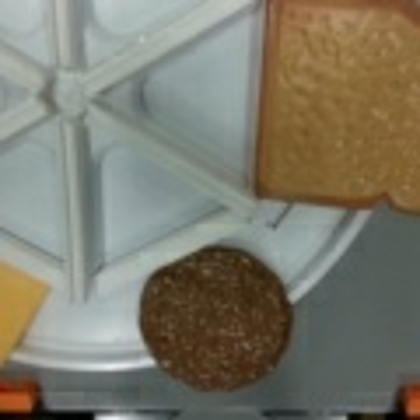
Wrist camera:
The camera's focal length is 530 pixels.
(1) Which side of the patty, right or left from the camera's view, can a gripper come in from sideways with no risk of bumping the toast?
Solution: left
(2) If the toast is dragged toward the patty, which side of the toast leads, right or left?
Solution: left
